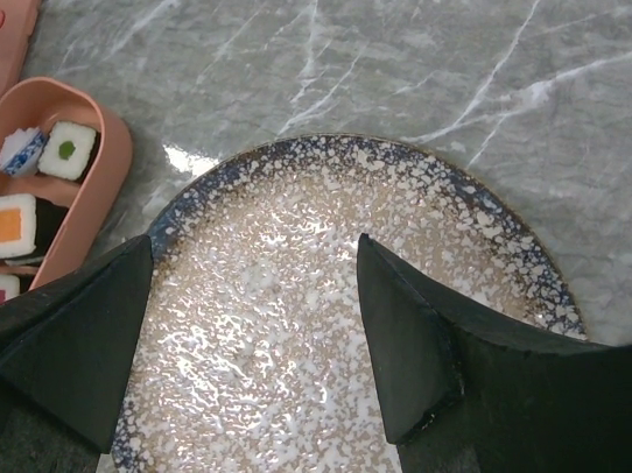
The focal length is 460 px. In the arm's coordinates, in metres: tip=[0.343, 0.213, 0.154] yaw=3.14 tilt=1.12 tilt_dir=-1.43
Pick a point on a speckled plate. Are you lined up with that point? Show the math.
Speckled plate: pixel (252, 379)
Going straight down, the gripper lands at: (326, 270)
Offset right in the image: about -0.046 m
Offset up in the image: about -0.064 m
Image right, in the arm's axes = (cos(yaw), sin(yaw)) = (cos(3.14), sin(3.14)) = (-1.000, 0.002)
Image up, in the arm's axes = (-sin(yaw), cos(yaw)) = (-0.002, -1.000)
Move = offset right * image right + offset up * image up = -0.046 * (-1.000, 0.002) + (-0.064) * (-0.002, -1.000) = (0.046, 0.064) m
New position = tip + move = (0.343, 0.213) + (0.046, 0.064) = (0.389, 0.277) m
Length of the move = sqrt(0.046^2 + 0.064^2) = 0.079 m
Lined up (within 0.02 m)? 0.079 >= 0.02, so no
